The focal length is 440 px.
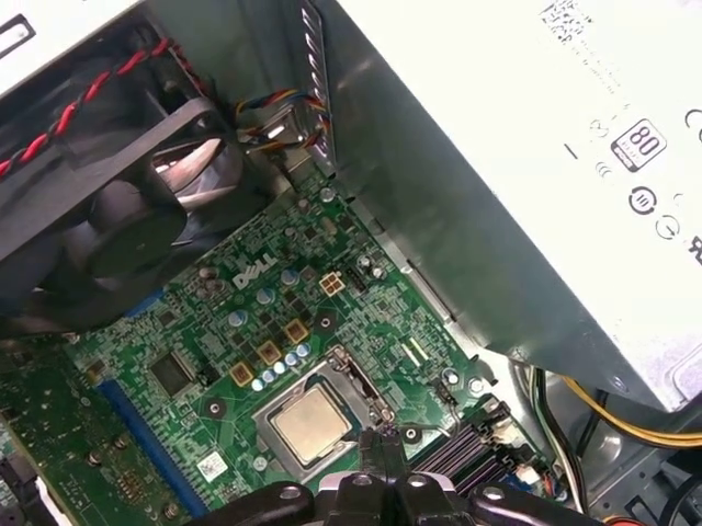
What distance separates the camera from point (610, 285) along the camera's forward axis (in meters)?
0.098

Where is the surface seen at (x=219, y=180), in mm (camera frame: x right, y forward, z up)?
(-53, 174, 35)

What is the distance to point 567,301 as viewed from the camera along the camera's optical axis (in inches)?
4.07

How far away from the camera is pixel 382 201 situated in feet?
0.670

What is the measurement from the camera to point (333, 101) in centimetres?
16.2

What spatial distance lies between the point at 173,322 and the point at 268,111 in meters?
0.124

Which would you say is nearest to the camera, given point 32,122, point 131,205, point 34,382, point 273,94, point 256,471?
point 32,122

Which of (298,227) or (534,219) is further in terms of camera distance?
(298,227)

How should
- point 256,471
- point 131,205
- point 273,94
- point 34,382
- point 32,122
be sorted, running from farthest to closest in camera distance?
1. point 256,471
2. point 34,382
3. point 273,94
4. point 131,205
5. point 32,122

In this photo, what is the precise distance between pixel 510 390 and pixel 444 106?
0.627 ft

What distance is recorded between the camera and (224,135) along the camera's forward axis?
0.372 feet

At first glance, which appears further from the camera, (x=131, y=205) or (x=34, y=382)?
(x=34, y=382)

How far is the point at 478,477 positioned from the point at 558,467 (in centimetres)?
4.5

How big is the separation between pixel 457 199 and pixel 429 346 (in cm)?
13.2

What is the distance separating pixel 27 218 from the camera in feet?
0.315

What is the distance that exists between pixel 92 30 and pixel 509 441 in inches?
9.01

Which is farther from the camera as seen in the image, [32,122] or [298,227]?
[298,227]

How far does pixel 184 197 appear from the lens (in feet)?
0.585

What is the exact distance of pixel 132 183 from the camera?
122 mm

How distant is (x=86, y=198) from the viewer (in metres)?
0.097

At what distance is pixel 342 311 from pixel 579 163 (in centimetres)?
15.7

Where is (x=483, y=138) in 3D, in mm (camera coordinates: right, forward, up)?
(31, 101, 30)

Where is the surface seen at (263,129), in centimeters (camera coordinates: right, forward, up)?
(-4.2, 20.5, 6.6)
